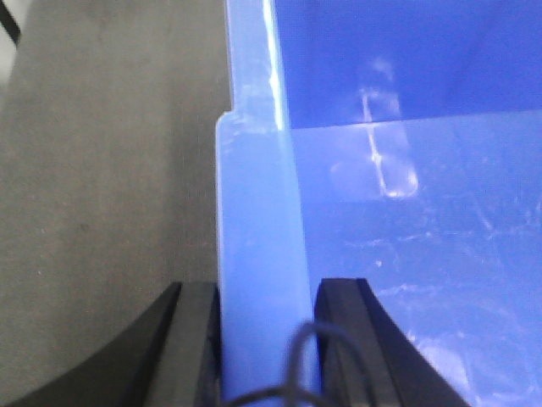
How far off is point 517,281 from point 247,142? Measure in cm. Just the number. 23.7
the camera and point 517,281 more than 17 centimeters apart? True or false? True.
Compare the depth of point 247,142 and point 210,103; which is closer to the camera? point 247,142
